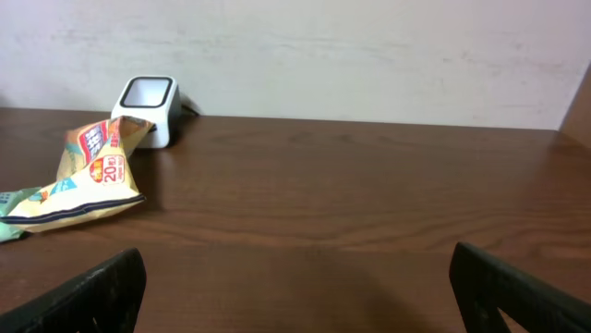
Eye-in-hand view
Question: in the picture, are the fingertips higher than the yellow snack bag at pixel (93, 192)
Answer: No.

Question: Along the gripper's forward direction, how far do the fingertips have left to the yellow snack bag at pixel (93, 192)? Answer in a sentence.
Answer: The forward distance from the fingertips along the approach axis to the yellow snack bag is 191mm.

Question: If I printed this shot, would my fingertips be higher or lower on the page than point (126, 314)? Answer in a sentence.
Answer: In the shot, the fingertips appear higher than point (126, 314).

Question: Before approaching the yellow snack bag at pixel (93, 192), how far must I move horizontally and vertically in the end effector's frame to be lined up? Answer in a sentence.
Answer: To line the gripper up with the yellow snack bag at pixel (93, 192) in its own frame, it should move 205mm to the left and 81mm down.

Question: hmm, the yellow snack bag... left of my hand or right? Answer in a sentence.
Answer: The lateral correction needed for the yellow snack bag is to the left.

